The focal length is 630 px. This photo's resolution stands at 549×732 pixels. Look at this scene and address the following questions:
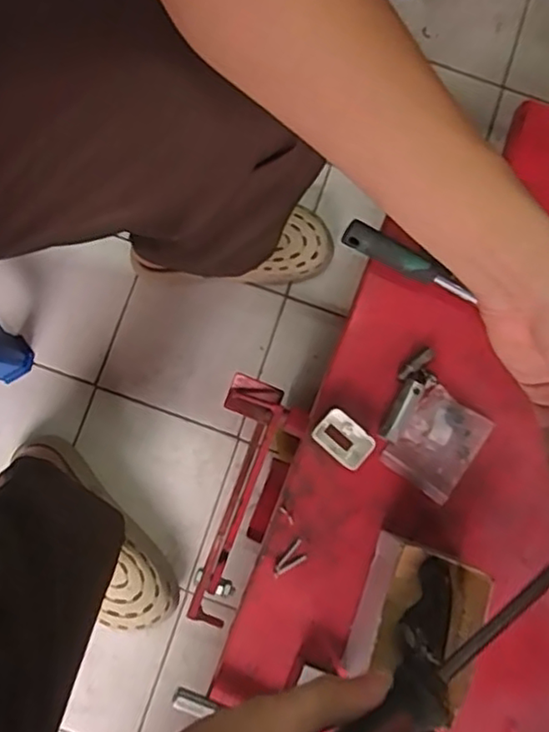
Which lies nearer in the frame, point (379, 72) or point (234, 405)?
point (379, 72)

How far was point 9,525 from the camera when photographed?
0.606 metres

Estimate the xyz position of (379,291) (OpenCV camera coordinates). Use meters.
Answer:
(0.111, -0.082, 0.690)

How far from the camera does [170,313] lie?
0.834m

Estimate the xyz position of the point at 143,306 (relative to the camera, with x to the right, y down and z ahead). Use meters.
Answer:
(-0.178, -0.081, 0.832)

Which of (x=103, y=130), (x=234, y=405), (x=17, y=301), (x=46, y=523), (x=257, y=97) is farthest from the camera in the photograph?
(x=17, y=301)

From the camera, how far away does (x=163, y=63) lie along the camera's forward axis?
322 mm

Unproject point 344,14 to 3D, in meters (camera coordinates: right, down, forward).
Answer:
(0.030, -0.155, 0.270)

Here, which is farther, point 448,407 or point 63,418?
point 63,418

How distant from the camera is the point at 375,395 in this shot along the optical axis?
0.674 metres

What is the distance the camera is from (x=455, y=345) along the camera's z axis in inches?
27.29

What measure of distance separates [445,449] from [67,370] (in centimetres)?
47.1

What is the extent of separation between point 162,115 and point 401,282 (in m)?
0.407

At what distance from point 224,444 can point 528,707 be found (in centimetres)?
41.5

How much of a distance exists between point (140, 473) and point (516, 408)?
45.0 cm

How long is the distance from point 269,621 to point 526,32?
2.868 feet

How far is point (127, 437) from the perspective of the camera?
0.811 metres

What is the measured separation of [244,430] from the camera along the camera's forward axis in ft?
2.724

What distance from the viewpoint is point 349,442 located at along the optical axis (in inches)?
26.17

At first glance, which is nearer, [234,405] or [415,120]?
[415,120]

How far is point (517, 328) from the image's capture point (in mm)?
352

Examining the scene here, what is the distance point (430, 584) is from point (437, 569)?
0.016 m

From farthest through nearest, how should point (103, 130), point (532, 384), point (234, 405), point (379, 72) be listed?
point (234, 405), point (532, 384), point (103, 130), point (379, 72)
